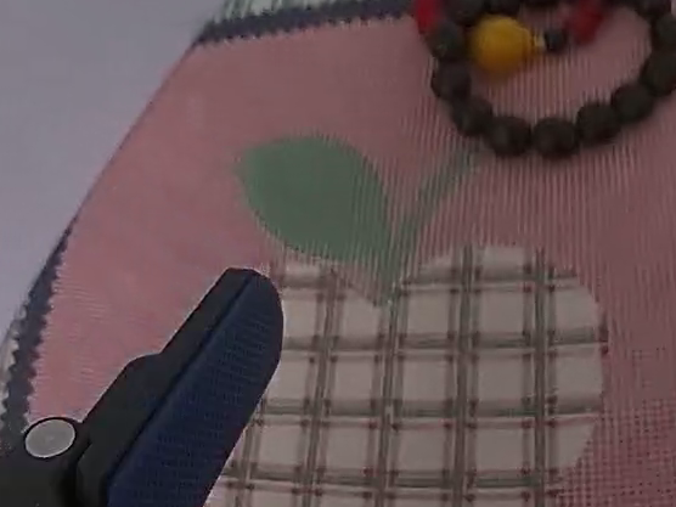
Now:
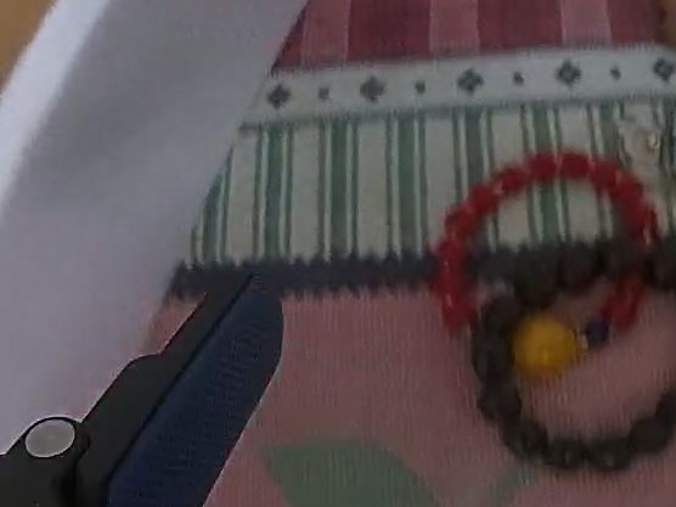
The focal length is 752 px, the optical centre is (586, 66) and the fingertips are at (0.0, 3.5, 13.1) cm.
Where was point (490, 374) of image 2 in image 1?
[446, 57]
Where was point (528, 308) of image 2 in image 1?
[489, 13]
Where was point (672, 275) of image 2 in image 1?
out of view
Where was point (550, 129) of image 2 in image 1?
out of view
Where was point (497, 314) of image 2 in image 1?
[460, 11]
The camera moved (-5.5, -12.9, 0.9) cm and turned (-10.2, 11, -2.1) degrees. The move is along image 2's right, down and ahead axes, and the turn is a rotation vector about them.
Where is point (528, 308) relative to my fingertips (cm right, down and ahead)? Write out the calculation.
Same point in image 1: (489, 13)
Lens distortion: small
With the camera's turn undone = (489, 13) rotated by (10.2, -11, 2.1) degrees = (336, -137)
Parallax in y = -137 − 308 = -445 px
Pixels from centre = -137 − 66 = -203 px
Depth = (focal length × move down − pixels from centre × move ahead) / parallax = (752 × (-12.9) − (-203) × 0.9) / (-445) = (-9700.8 − (-182.7)) / (-445) = -9518.1 / (-445) = 21.4 cm
Right of the camera ≈ -1.7 cm
Down from the camera ≈ 7.2 cm
Offset = (right, down, depth) − fingertips = (-1.7, 7.2, 21.4) − (0.0, 3.5, 13.1) = (-1.7, 3.7, 8.3) cm
Between the fingers? no
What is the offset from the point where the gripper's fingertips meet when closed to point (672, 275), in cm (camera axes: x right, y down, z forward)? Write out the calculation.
Same point in image 1: out of view, so can't triangulate
Depth ≈ 21.9 cm
Right of the camera ≈ 2.6 cm
Down from the camera ≈ 6.3 cm
Offset = (right, down, depth) − fingertips = (2.6, 6.3, 21.9) − (0.0, 3.5, 13.1) = (2.6, 2.8, 8.8) cm
Between the fingers? no
